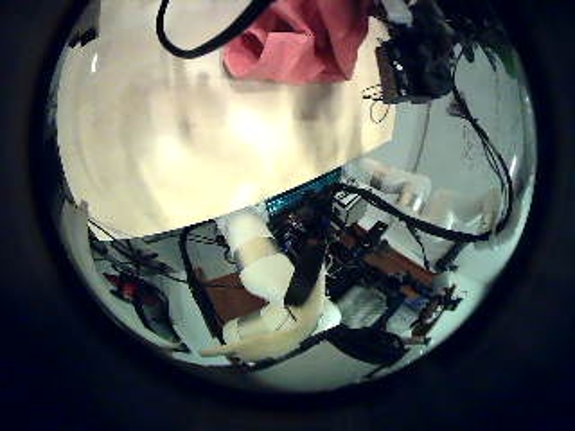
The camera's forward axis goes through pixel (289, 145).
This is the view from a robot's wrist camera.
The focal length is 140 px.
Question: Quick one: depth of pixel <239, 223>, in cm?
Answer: 24.3 centimeters

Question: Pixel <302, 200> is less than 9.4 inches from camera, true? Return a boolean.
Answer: false

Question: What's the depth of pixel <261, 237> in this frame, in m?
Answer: 0.220 meters

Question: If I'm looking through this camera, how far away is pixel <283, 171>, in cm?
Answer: 29.9 centimeters

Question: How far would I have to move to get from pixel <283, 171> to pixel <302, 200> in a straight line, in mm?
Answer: 200 millimeters

